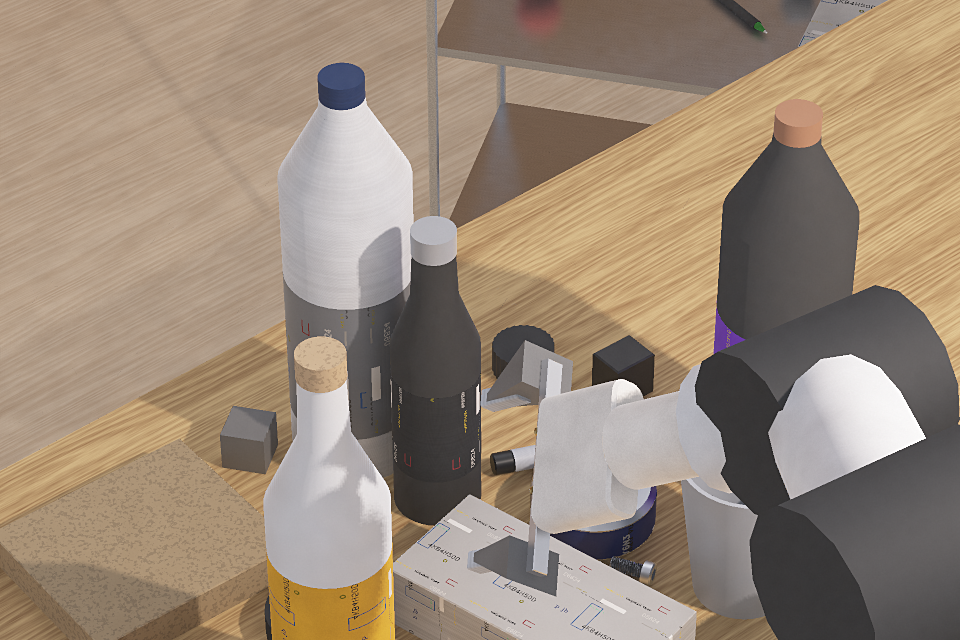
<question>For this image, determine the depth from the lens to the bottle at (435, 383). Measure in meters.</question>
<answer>1.96 m</answer>
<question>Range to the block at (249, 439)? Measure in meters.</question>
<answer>2.07 m</answer>
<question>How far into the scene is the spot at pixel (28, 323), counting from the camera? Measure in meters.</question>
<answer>3.63 m</answer>
